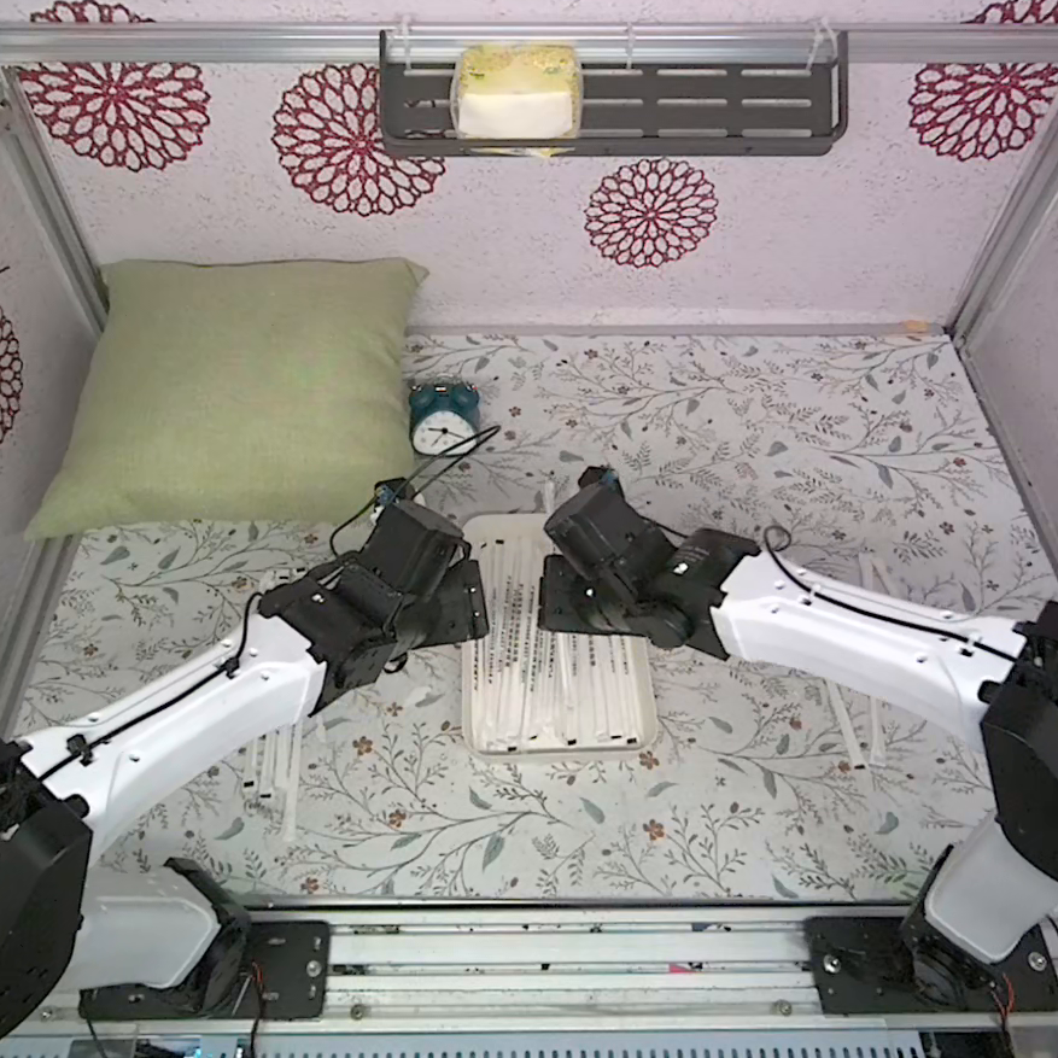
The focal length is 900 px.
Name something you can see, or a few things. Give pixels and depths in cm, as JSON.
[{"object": "yellow sponge pack", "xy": [502, 95], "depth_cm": 92.1}]
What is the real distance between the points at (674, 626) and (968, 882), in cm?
25.5
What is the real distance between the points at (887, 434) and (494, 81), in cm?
65.0
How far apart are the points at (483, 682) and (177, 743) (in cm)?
46.1
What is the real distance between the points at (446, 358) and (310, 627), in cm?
66.1
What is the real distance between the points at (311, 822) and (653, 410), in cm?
62.4
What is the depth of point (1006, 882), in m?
0.565
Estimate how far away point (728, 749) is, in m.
0.877
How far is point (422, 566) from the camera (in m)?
0.669
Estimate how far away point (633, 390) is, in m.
1.180
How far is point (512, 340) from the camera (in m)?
1.235
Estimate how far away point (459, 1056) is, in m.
0.722
